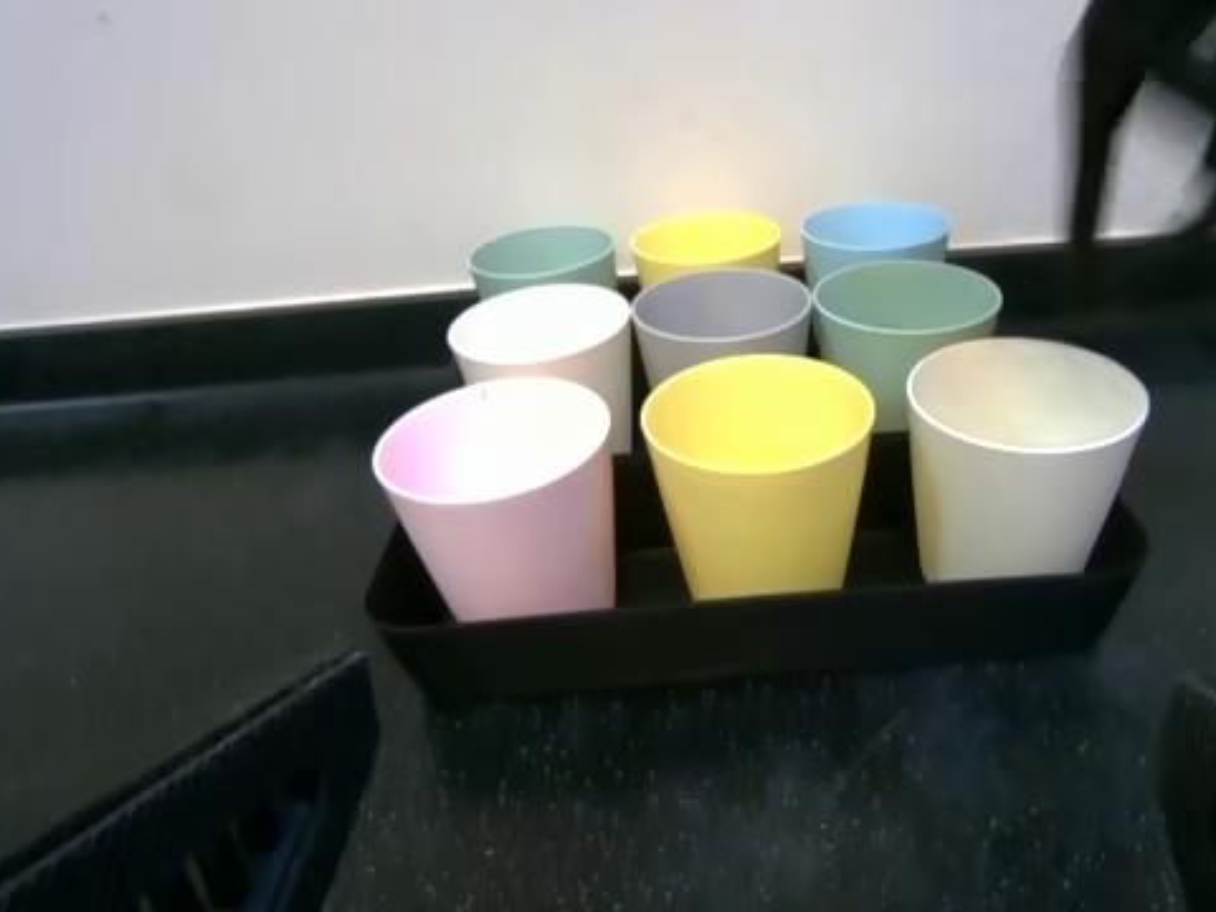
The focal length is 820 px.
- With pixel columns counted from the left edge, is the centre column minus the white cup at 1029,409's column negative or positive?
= negative
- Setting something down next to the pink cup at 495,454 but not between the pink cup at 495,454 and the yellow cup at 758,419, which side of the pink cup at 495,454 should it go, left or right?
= left
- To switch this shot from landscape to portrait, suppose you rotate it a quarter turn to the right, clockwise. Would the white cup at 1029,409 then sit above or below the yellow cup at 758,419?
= below
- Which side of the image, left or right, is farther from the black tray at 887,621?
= left
